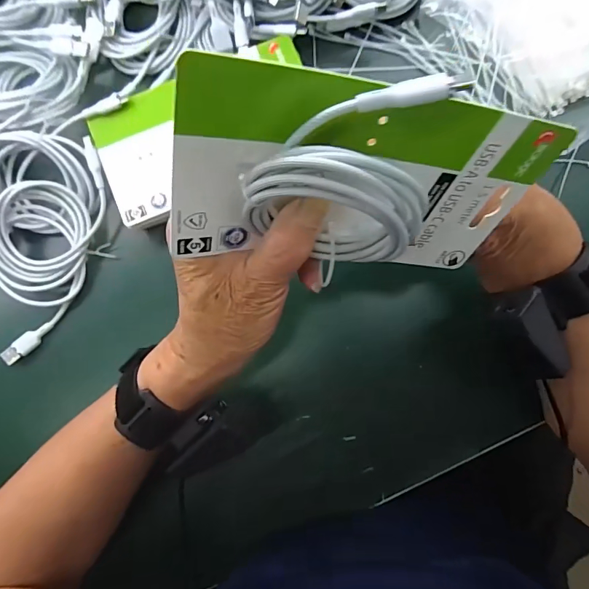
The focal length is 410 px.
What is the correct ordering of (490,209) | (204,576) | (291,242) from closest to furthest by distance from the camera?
(291,242), (490,209), (204,576)

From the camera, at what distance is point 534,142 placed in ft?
0.632

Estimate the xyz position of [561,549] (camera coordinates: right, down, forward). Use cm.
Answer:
(27.6, 26.4, 41.6)

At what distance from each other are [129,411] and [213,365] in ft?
0.213

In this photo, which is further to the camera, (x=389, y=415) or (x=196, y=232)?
(x=389, y=415)

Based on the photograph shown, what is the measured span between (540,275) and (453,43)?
223 mm

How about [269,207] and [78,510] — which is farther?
[78,510]

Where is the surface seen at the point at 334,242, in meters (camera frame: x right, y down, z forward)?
(0.021, -0.026, 0.215)

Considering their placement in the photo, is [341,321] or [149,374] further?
[341,321]

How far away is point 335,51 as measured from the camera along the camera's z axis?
0.368 m

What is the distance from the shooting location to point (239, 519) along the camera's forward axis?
1.128 feet

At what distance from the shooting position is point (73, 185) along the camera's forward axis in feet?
1.155

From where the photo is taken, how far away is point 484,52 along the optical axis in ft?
1.132

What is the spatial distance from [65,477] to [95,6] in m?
0.378

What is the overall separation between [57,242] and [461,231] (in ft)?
1.172

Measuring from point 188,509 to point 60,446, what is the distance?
12.2cm

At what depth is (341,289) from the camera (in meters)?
0.383

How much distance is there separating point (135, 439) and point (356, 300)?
0.217 metres

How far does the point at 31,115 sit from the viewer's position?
34.1 cm

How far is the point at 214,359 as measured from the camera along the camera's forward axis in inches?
9.41

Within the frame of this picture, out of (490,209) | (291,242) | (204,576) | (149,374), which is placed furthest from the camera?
(204,576)

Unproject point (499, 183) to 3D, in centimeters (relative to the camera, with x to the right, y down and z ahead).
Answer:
(10.5, -5.6, 21.1)

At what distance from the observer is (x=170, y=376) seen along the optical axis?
247 millimetres
